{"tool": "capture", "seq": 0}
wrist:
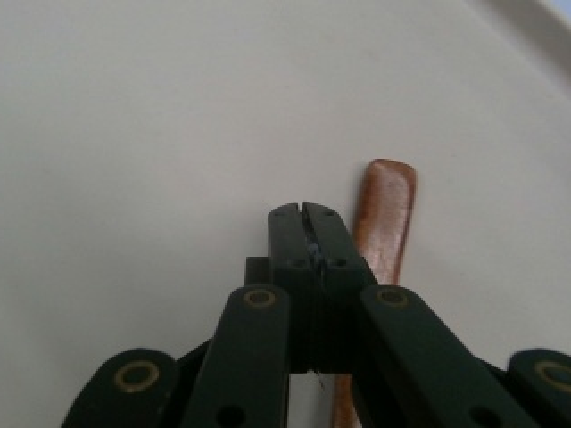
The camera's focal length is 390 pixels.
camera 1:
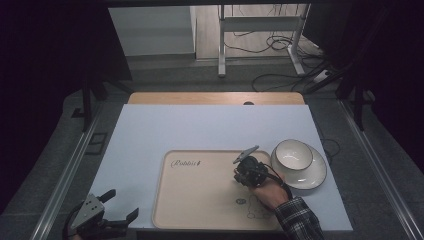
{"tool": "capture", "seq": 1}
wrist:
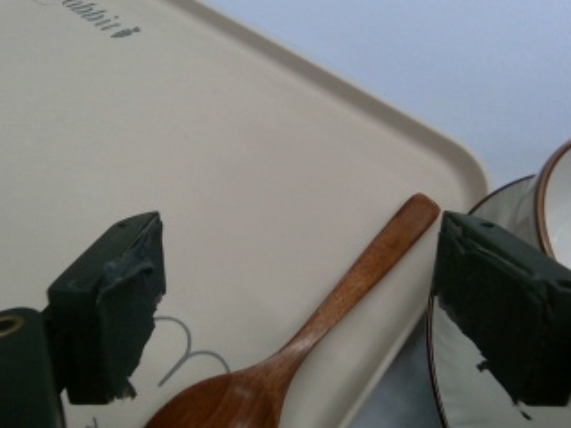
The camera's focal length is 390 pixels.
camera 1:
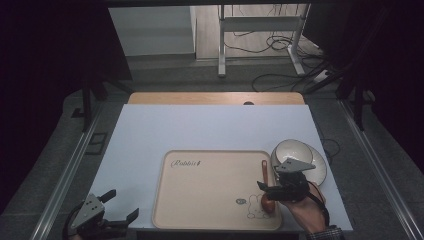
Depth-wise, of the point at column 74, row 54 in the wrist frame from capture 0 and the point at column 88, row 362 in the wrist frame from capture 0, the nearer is the point at column 88, row 362 in the wrist frame from capture 0.
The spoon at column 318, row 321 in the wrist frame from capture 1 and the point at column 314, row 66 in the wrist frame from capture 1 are 156 millimetres apart.
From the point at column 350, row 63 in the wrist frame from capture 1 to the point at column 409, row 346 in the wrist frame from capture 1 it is 184 millimetres.
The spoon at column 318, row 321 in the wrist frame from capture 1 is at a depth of 163 millimetres.
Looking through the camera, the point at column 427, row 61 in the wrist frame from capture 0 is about 138 millimetres away.
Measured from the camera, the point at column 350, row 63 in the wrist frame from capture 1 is 261 millimetres away.
